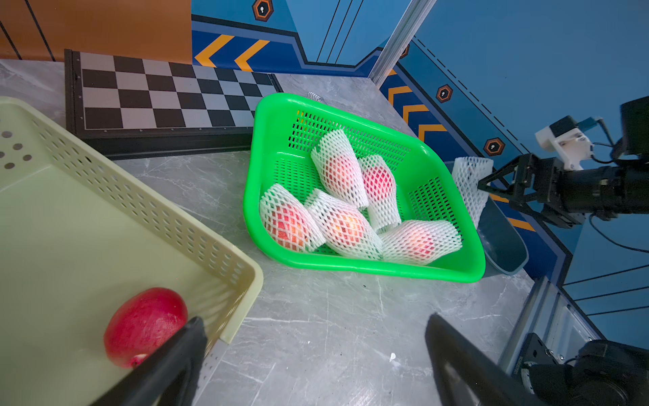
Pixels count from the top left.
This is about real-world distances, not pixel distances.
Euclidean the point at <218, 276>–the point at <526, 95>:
73.4 cm
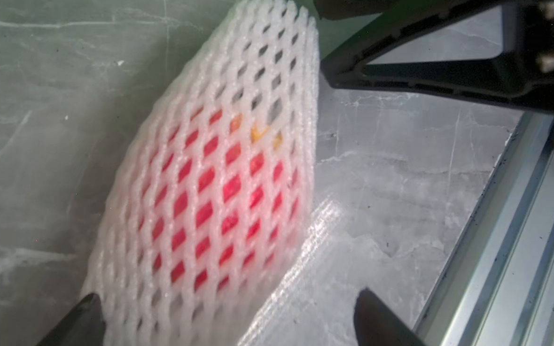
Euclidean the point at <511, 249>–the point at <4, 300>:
28.3 cm
